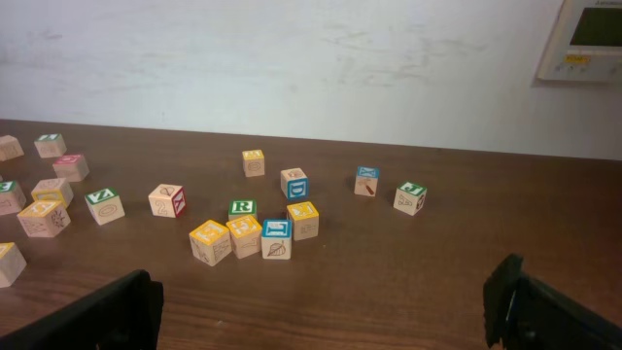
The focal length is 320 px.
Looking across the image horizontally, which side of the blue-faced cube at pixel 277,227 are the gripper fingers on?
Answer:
right
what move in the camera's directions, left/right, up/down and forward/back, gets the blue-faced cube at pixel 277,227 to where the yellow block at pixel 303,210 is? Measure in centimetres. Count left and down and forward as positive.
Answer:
[-2.8, -1.5, 2.9]
